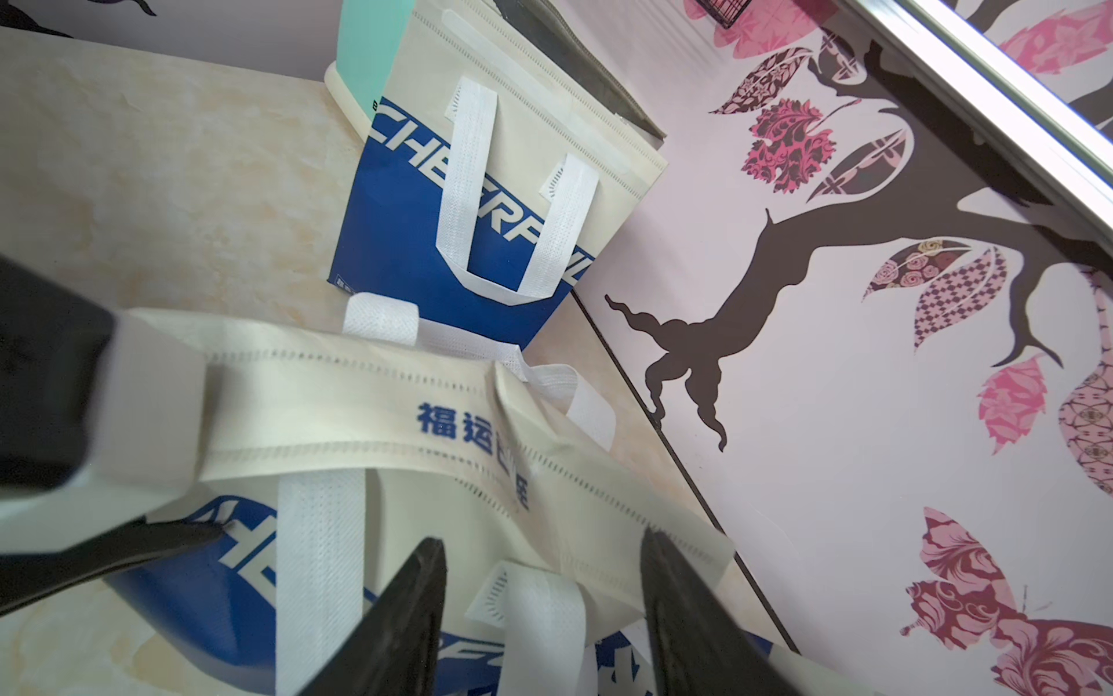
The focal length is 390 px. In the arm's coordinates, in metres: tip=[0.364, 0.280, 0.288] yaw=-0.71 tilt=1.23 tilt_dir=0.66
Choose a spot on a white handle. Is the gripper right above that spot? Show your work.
White handle: at (477, 100)
Spot straight below the gripper: (351, 643)
Offset right in the image ~ -0.042 m (measured parallel to the ground, though from here the point appears right of the landing spot)
Offset up in the image ~ 0.258 m
Image right, in the arm's axes = (cos(yaw), sin(yaw)) = (cos(-0.71), sin(-0.71)) = (0.758, -0.652)
Image up, in the arm's axes = (-sin(yaw), cos(yaw)) = (0.652, 0.758)
Move = offset right * image right + offset up * image up = -0.042 * (0.758, -0.652) + 0.258 * (0.652, 0.758) = (0.136, 0.223) m
New position = tip + move = (0.364, 0.280) + (0.136, 0.223) = (0.500, 0.503) m
Length of the move = sqrt(0.136**2 + 0.223**2) = 0.261 m
Lined up (within 0.02 m)? 0.261 >= 0.02, so no
